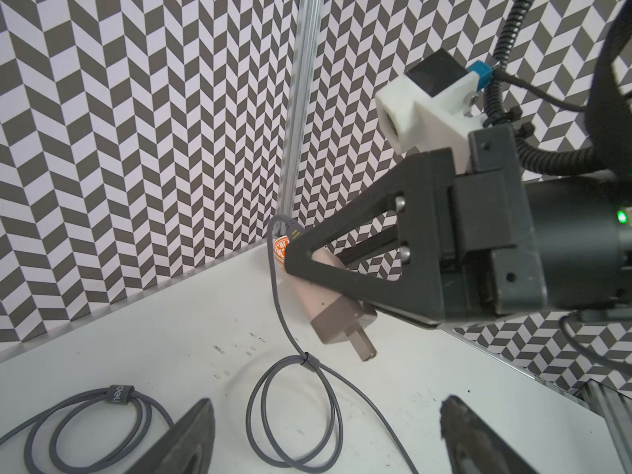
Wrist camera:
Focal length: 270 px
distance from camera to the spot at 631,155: 9 cm
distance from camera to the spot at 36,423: 26 cm
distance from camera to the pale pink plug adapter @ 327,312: 13 cm
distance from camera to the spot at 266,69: 51 cm
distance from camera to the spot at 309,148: 62 cm
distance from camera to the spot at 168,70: 37 cm
